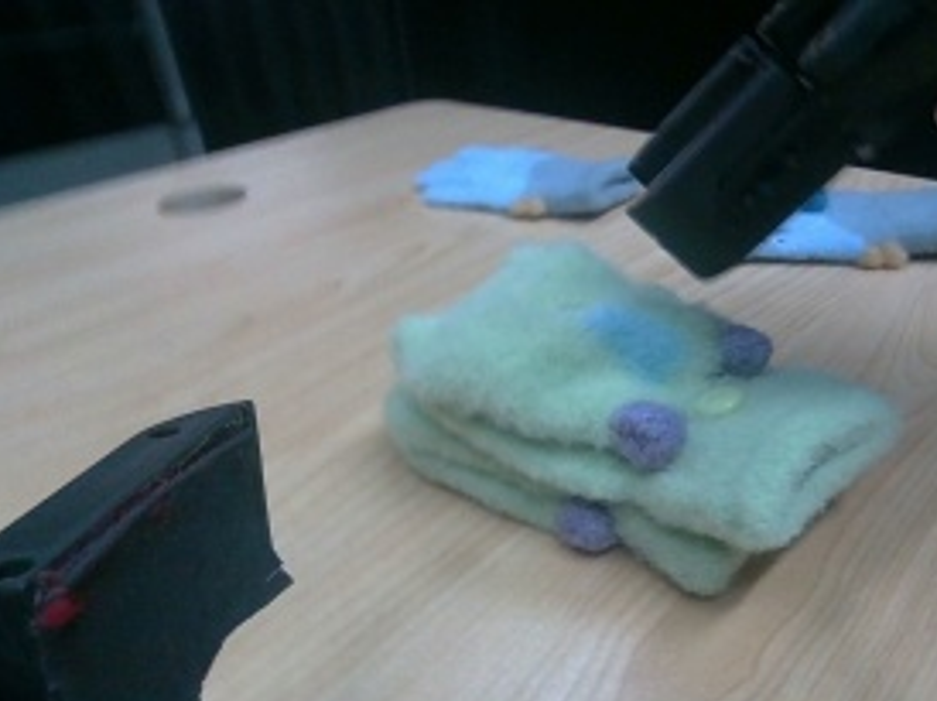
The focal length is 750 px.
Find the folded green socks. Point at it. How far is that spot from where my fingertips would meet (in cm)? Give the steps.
Where the fingertips would meet: pixel (617, 460), depth: about 11.4 cm
Folded green socks: pixel (634, 412), depth: about 16.4 cm
Forward = object depth - fingertip depth = 16.4 - 11.4 = 5.0 cm
Right of the fingertips: about 0.8 cm
Down from the fingertips: about -0.7 cm
Total distance = sqrt(forward^2 + right^2 + down^2) = sqrt(5.0^2 + 0.8^2 + (-0.7)^2) = 5.1 cm
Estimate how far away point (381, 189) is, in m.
0.430
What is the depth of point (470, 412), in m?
0.184
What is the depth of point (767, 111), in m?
0.136
